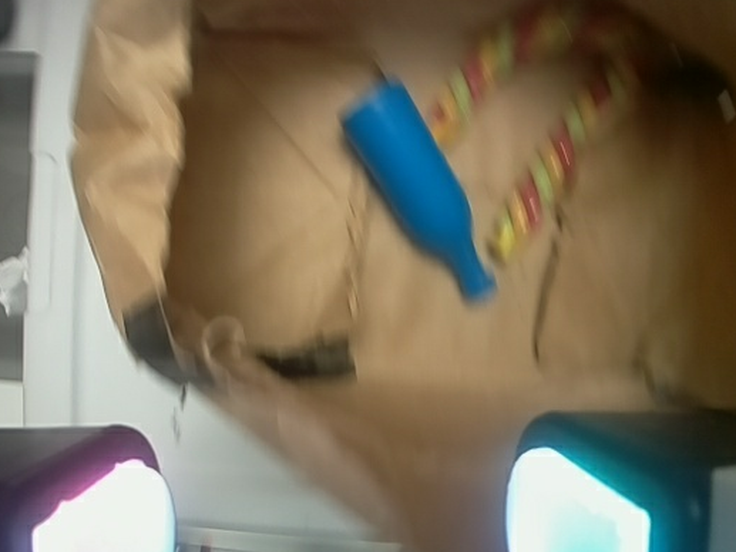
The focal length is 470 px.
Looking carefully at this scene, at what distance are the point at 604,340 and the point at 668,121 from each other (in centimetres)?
12.0

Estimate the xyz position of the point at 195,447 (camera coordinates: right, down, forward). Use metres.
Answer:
(-0.096, 0.096, 0.251)

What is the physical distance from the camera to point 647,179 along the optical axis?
0.836ft

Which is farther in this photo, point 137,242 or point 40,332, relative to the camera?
point 40,332

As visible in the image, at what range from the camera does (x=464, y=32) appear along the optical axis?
243 millimetres

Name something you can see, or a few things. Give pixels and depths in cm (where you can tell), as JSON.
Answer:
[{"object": "blue bottle", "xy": [414, 185], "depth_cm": 22.9}, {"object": "rope", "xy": [540, 158]}]

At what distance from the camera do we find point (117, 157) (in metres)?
0.13

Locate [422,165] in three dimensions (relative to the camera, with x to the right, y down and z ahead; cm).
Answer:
(2.6, -5.2, 22.8)

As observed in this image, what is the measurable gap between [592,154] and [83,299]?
0.945ft

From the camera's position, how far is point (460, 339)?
0.828 feet

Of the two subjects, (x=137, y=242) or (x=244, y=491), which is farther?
(x=244, y=491)

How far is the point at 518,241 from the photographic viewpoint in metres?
0.26

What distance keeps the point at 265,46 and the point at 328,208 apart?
0.297ft

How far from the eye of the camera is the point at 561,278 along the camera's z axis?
0.844 ft

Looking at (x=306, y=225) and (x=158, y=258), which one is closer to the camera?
(x=158, y=258)

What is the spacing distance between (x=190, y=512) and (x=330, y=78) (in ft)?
0.83

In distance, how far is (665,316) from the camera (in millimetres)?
245

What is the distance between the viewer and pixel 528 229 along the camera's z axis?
0.836 feet
